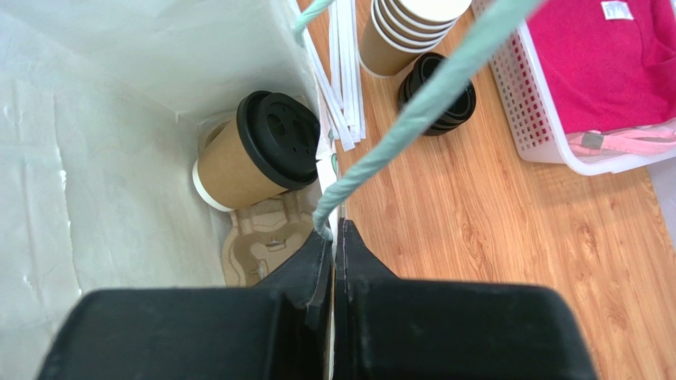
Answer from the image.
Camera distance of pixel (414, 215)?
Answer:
0.432 m.
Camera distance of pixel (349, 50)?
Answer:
0.441 m.
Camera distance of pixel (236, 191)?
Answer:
0.289 m.
